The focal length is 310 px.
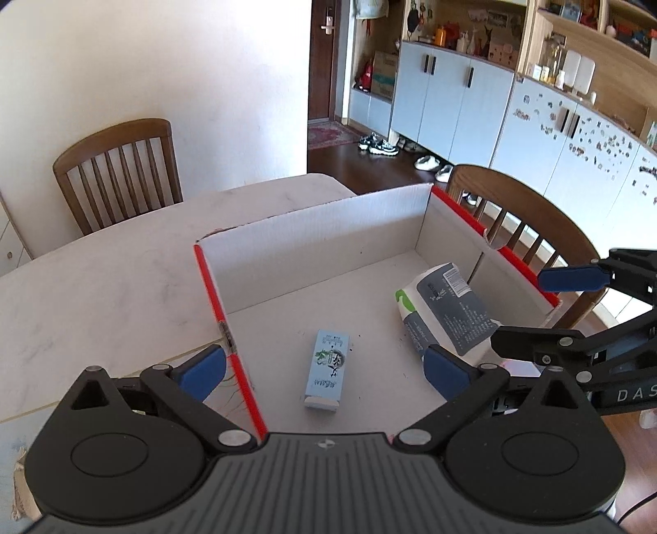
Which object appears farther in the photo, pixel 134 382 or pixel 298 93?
pixel 298 93

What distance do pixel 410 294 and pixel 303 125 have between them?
3.540 ft

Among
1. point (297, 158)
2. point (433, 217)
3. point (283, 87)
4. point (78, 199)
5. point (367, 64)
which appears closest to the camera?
point (433, 217)

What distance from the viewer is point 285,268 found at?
0.321 metres

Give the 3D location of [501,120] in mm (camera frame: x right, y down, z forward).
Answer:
(1058, -939, 1473)

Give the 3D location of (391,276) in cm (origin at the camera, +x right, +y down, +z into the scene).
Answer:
(8.0, 0.2, 37.4)

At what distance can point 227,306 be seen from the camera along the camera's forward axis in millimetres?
315

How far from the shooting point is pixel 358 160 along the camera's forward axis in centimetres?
226.5

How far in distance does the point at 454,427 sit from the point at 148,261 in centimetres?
42.5

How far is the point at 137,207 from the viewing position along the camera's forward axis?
0.972 metres

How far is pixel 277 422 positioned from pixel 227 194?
38.7 cm

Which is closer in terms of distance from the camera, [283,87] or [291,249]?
[291,249]

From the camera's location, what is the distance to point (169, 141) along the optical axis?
0.849 metres

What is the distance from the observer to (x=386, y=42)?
6.749ft

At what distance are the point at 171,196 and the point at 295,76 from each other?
25.61 inches

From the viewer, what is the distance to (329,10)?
2048mm

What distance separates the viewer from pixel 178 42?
68.0 cm

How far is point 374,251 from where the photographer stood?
0.372 meters

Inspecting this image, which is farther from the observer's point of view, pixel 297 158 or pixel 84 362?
pixel 297 158

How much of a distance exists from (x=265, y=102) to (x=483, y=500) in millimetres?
1219

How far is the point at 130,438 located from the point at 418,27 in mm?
2693

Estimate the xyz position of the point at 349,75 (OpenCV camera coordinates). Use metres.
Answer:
(0.213, -1.863, 2.434)

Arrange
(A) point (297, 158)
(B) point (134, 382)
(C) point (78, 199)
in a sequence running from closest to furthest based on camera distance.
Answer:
(B) point (134, 382) → (C) point (78, 199) → (A) point (297, 158)
